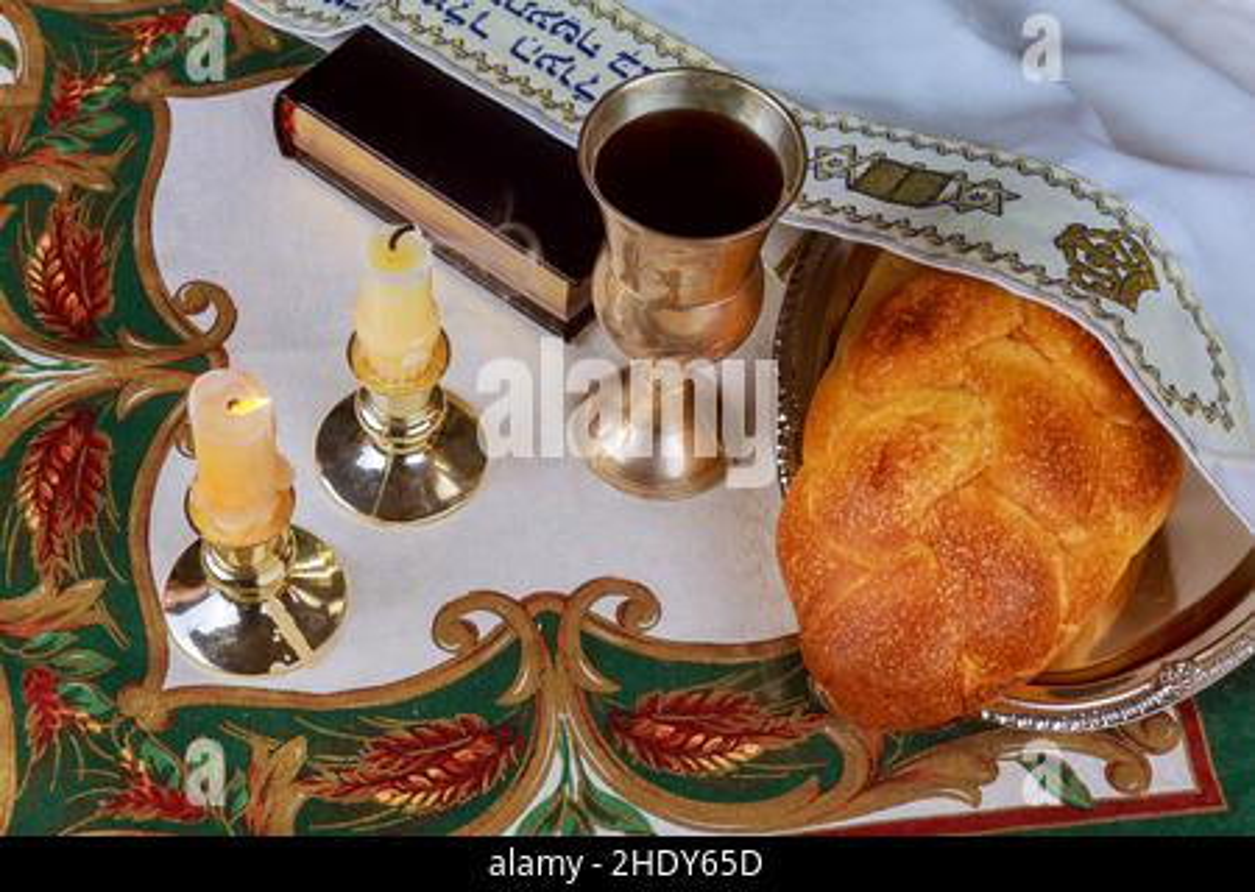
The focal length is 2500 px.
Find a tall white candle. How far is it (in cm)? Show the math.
Position in the image: (397, 308)
Edges: (391, 232), (397, 380)
Size in pixels = sqrt((397 - 391)**2 + (380 - 232)**2) = 148 px
Physical size ~ 6.5 cm
Distance from the camera = focal length * physical size / size in pixels = 2500 * 6.5 / 148 = 109.8 cm
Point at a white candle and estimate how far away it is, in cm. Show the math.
Position in the image: (235, 458)
Edges: (224, 369), (246, 542)
Size in pixels = sqrt((246 - 224)**2 + (542 - 369)**2) = 174 px
Physical size ~ 7.4 cm
Distance from the camera = focal length * physical size / size in pixels = 2500 * 7.4 / 174 = 106.3 cm
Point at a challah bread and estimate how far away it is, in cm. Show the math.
Position in the image: (963, 500)
Edges: (874, 723), (1036, 305)
Size in pixels = sqrt((1036 - 874)**2 + (723 - 305)**2) = 448 px
Physical size ~ 19.3 cm
Distance from the camera = focal length * physical size / size in pixels = 2500 * 19.3 / 448 = 107.7 cm
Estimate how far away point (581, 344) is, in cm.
123.3
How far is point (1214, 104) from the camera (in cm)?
122.4
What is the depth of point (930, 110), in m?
1.213
